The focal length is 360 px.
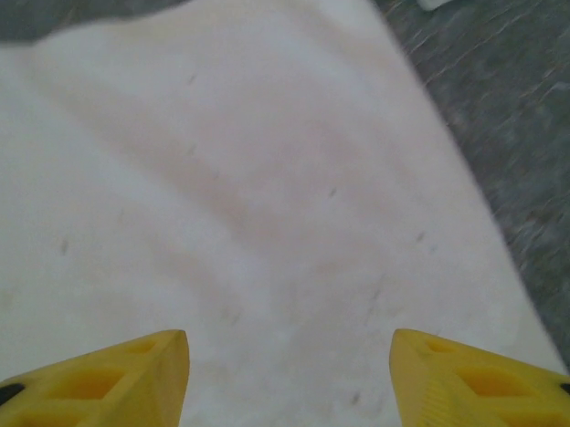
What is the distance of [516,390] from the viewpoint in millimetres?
66

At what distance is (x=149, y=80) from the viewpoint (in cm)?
18.2

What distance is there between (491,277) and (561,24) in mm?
139

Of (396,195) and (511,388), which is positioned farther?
(396,195)

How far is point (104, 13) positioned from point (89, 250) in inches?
4.85

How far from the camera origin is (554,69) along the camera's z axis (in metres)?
0.183

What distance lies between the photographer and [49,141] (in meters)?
0.180

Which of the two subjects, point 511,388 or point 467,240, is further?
point 467,240

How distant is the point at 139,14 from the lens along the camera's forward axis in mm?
185

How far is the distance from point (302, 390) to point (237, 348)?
3.7 centimetres

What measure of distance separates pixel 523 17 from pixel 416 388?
0.204 m

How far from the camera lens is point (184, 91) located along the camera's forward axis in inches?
7.15

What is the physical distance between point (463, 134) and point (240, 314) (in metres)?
0.144

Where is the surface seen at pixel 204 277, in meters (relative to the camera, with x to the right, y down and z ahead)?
(-0.039, 0.031, 0.175)

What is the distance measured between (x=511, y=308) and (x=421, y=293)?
4.5 cm

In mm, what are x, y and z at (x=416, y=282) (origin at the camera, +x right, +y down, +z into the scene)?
(65, 34, 175)

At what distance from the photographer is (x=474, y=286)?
0.175 m

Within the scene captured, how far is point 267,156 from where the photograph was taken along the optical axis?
0.587 feet

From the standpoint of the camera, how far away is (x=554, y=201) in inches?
7.00

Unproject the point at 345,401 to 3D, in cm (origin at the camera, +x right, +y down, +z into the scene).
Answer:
(2.9, 9.0, 17.0)
